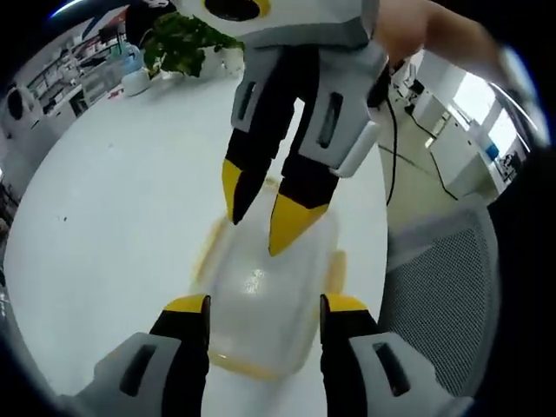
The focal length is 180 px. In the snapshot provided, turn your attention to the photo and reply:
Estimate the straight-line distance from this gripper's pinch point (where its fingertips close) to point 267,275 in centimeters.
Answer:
9.1

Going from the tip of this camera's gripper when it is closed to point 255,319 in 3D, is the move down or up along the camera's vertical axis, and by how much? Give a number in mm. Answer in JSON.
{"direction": "down", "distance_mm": 74}

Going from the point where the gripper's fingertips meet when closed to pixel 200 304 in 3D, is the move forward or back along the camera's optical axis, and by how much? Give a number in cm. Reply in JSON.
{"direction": "back", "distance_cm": 3.4}

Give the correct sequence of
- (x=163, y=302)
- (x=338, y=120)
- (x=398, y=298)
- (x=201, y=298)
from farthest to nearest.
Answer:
(x=398, y=298) > (x=163, y=302) > (x=201, y=298) > (x=338, y=120)

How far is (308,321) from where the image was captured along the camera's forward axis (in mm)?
186

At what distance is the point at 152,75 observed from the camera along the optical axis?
0.47m

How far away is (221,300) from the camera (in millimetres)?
190

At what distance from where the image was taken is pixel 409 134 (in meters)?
2.02

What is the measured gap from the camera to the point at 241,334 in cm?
17.2

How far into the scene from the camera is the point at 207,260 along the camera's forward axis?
0.694ft

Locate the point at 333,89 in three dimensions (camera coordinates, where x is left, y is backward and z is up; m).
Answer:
(-0.027, -0.065, 0.053)

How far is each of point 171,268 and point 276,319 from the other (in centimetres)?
14.3

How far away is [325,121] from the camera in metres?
0.07

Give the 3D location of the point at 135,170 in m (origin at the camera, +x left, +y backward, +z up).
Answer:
(0.255, -0.268, 0.074)

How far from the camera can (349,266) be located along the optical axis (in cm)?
22.6

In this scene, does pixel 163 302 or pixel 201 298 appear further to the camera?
pixel 163 302

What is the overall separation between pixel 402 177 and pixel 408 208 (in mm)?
363

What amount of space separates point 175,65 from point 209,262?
62.7cm

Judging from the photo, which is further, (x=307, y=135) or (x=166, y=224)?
(x=166, y=224)

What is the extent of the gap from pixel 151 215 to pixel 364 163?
0.39 meters

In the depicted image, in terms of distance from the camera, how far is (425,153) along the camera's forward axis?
1.86m

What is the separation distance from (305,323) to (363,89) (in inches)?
8.81

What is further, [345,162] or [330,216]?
[330,216]

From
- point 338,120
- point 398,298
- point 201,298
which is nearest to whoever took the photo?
point 338,120

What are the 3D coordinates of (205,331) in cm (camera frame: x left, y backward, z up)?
(3.4, -7.4, -6.1)

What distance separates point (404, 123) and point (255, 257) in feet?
10.61

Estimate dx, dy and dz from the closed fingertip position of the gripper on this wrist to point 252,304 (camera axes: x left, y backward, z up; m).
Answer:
(0.021, -0.068, -0.058)
